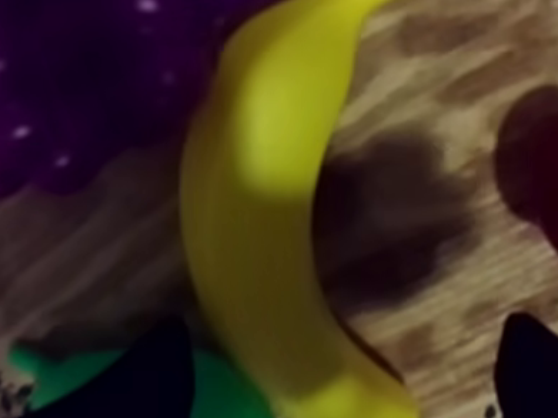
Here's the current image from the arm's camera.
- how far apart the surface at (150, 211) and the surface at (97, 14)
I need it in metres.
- Around 0.08 meters, point to point.
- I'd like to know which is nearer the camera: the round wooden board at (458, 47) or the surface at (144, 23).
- The surface at (144, 23) sits closer.
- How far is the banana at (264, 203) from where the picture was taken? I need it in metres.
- It's 0.13 meters away.
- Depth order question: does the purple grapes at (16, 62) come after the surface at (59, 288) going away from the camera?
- no
